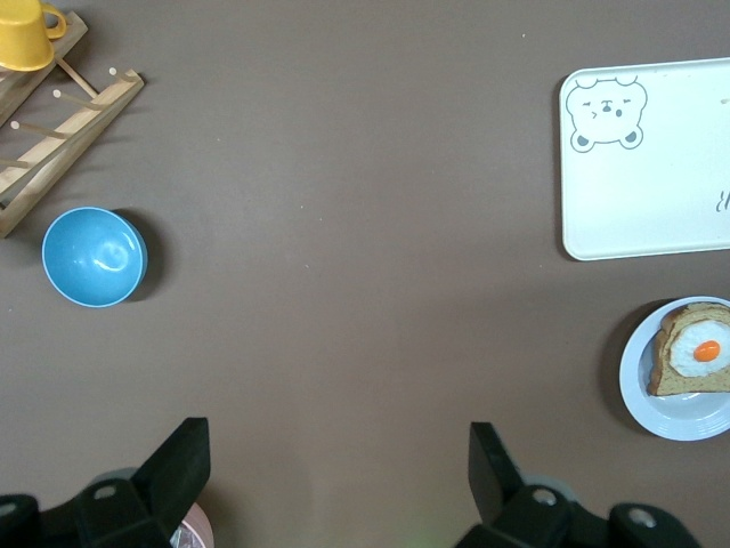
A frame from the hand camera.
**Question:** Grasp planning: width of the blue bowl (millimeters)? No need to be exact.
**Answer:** 134

